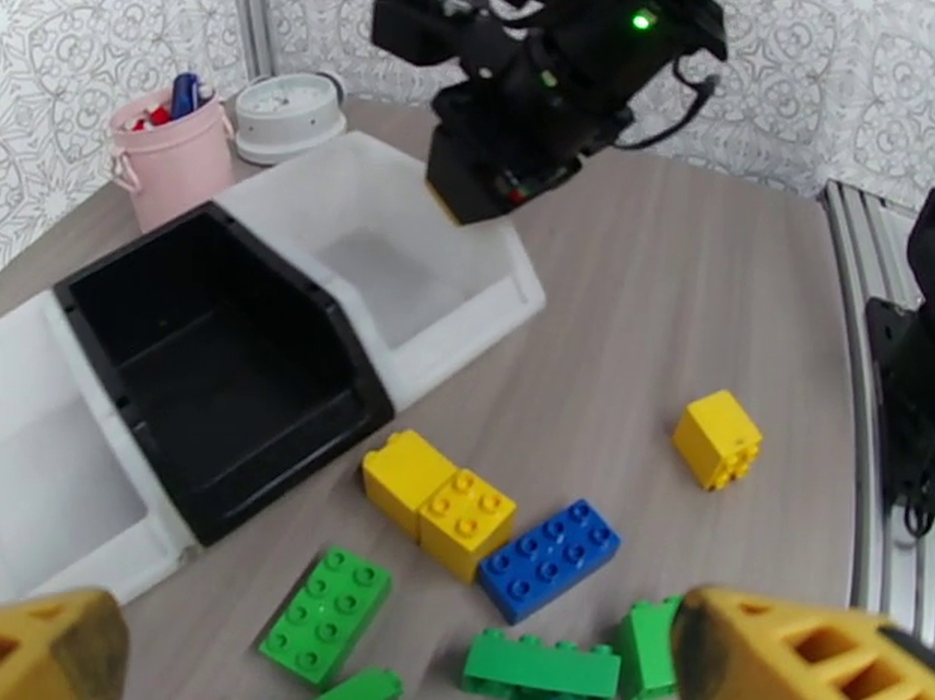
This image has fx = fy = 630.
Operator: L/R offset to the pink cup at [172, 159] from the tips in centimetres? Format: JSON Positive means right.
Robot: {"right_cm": -15.9}
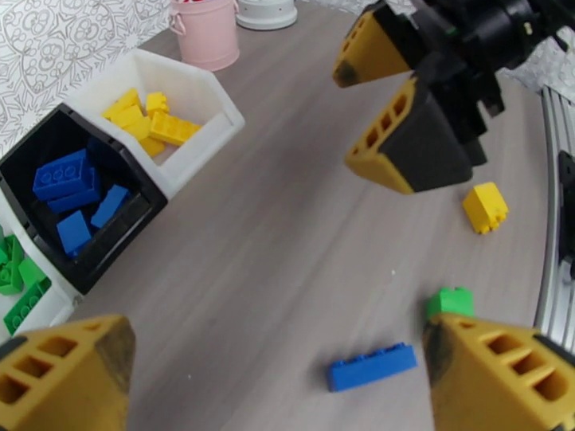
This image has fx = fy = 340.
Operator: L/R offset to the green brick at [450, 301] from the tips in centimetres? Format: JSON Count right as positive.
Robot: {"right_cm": 14.1}
